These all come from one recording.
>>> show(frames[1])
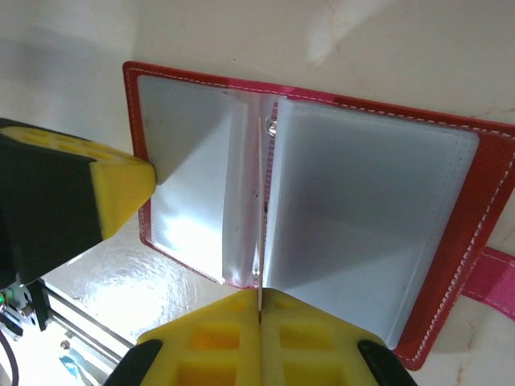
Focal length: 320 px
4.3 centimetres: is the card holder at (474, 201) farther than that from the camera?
yes
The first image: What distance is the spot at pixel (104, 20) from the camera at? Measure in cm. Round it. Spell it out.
fourteen centimetres
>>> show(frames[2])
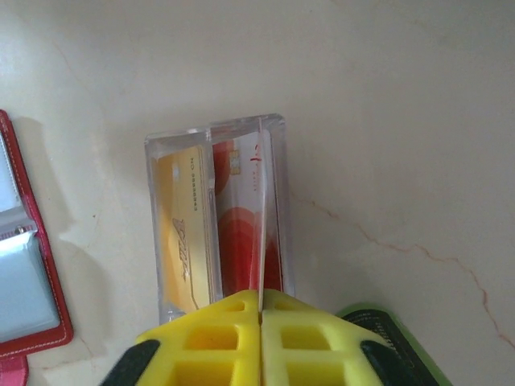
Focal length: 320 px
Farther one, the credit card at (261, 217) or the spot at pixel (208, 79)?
the spot at pixel (208, 79)
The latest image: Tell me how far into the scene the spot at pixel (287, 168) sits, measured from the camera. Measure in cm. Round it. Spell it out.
eighteen centimetres
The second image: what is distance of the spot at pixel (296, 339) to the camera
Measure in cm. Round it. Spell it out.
seven centimetres
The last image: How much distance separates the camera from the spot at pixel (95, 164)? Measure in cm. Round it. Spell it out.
twenty centimetres
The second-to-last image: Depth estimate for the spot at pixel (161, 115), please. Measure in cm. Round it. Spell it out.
fourteen centimetres
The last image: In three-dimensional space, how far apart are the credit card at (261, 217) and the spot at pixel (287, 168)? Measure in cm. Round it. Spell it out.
six centimetres
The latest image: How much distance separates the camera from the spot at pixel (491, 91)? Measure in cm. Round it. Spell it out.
seventeen centimetres
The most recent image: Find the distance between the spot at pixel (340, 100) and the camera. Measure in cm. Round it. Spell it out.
eighteen centimetres
